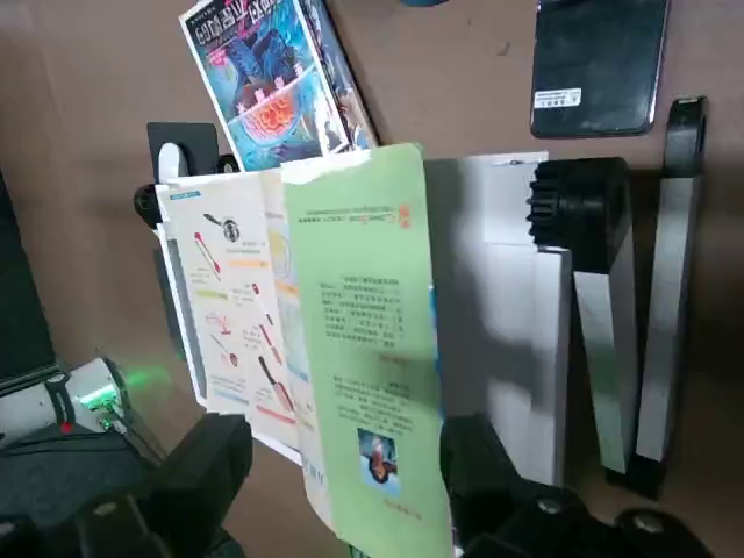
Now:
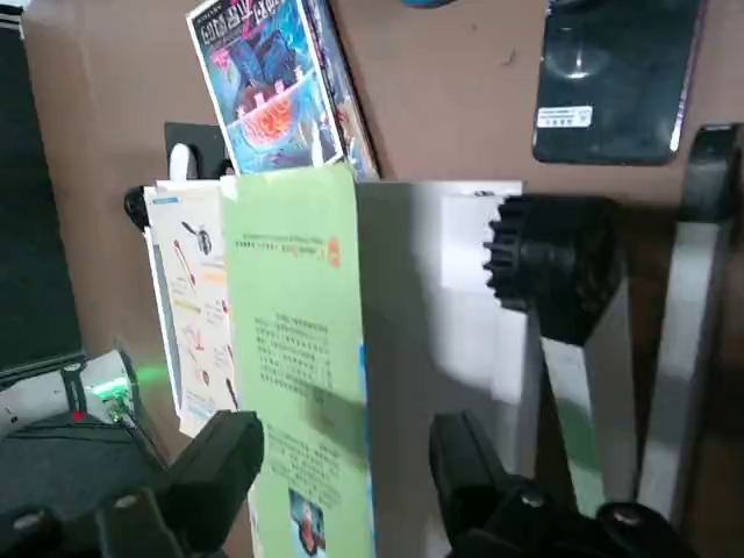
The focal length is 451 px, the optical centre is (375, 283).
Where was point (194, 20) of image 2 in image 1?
[188, 21]
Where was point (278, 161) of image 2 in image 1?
[283, 152]
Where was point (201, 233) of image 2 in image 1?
[227, 222]
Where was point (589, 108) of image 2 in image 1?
[579, 90]
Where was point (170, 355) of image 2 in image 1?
[189, 345]
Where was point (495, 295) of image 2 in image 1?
[534, 242]
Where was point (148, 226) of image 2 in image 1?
[160, 222]
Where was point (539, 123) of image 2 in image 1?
[536, 105]
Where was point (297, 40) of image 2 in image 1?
[295, 37]
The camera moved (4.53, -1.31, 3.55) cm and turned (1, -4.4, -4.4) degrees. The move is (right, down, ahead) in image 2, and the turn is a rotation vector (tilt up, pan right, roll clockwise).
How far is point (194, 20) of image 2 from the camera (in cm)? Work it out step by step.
Match in image 1: (188, 21)
Lens distortion: small
Without the rotation = (188, 21) rotated by (-1, 4.4, 4.4) degrees = (248, 26)
Shift in x = 248 − 194 = 54 px
Pixels from centre = 248 − 375 = -127 px
Depth = (focal length × move right − pixels from centre × move ahead) ÷ shift = (451 × 4.53 − (-127) × 3.55) ÷ 54 = (2043.03 − (-450.85)) ÷ 54 = 2493.88 ÷ 54 = 46.2 cm
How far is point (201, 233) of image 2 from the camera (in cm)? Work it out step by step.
Match in image 1: (227, 222)
Lens distortion: small
Without the rotation = (227, 222) rotated by (-1, 4.4, 4.4) degrees = (269, 222)
Shift in x = 269 − 201 = 68 px
Pixels from centre = 269 − 375 = -106 px
Depth = (focal length × move right − pixels from centre × move ahead) ÷ shift = (451 × 4.53 − (-106) × 3.55) ÷ 68 = (2043.03 − (-376.3)) ÷ 68 = 2419.33 ÷ 68 = 35.6 cm
